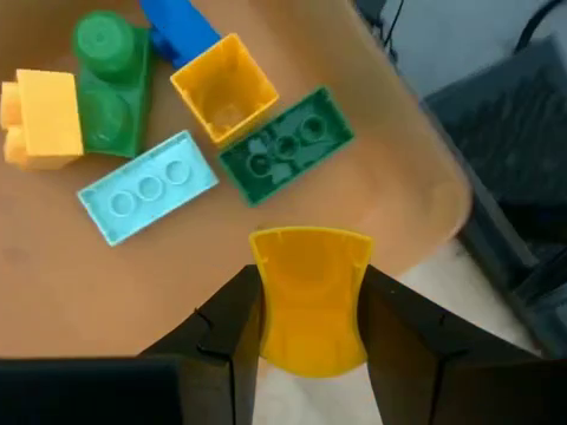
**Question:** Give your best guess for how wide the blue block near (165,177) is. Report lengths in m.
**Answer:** About 0.031 meters

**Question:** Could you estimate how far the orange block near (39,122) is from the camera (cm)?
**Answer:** About 14.4 centimeters

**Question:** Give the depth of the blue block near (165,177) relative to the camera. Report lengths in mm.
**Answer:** About 191 millimeters

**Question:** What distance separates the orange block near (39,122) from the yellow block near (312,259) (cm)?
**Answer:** About 12.0 centimeters

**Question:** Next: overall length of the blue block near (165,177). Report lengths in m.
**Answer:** About 0.062 meters

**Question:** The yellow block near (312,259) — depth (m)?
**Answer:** About 0.091 meters

